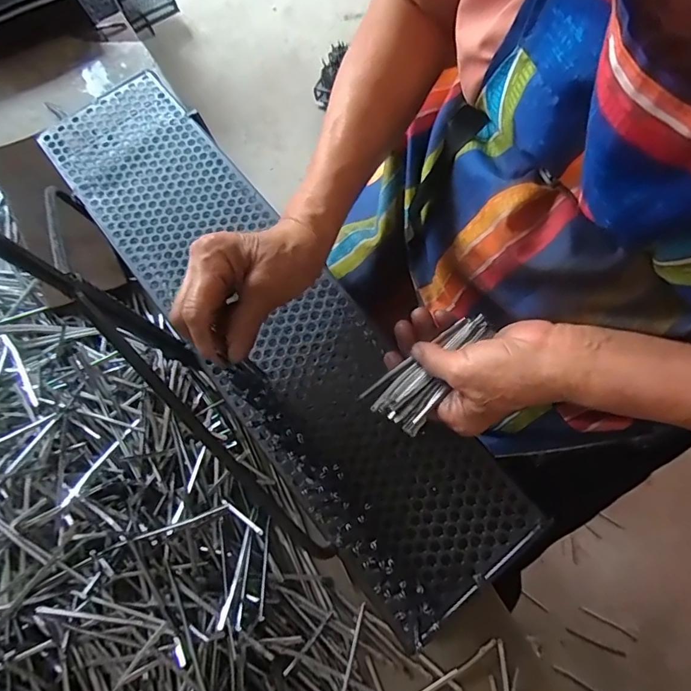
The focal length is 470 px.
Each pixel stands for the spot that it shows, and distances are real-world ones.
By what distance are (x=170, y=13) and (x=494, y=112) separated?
140.2 cm

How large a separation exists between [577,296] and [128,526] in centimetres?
40.3

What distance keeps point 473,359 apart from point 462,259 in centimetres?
10.8

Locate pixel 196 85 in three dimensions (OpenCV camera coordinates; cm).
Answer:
(-40.0, -70.5, 123.9)

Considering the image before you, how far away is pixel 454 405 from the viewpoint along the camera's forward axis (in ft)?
1.087

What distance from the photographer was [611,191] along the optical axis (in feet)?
0.655

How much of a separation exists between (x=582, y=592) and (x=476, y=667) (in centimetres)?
55.0

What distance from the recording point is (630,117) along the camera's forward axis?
173mm

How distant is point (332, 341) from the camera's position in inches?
16.32

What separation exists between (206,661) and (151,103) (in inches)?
21.18

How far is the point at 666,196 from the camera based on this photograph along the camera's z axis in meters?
0.187

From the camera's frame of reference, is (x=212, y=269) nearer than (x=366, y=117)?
Yes

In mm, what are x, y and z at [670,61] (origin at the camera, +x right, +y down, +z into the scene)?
(139, -122, 188)

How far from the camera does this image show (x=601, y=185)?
0.665 ft

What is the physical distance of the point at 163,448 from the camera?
0.457m

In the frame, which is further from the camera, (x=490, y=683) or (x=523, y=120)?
(x=490, y=683)

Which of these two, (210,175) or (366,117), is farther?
(210,175)

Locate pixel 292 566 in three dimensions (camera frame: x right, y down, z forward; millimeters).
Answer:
(-47, 200, 439)

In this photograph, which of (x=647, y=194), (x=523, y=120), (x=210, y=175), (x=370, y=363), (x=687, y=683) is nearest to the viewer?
(x=647, y=194)

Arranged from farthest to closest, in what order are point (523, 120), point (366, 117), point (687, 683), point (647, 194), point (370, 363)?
point (687, 683), point (370, 363), point (366, 117), point (523, 120), point (647, 194)

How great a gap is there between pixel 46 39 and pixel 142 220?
1.272 ft

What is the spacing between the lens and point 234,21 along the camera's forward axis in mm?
1325

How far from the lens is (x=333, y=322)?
42.0 centimetres
